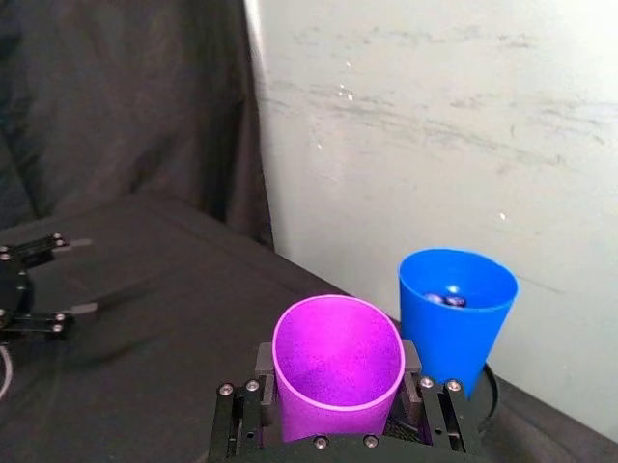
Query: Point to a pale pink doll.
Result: No pale pink doll in view, so I can't say.
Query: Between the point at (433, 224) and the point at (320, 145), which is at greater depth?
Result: That's the point at (320, 145).
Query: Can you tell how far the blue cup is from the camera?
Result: Around 183 millimetres.
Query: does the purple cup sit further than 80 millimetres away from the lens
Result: yes
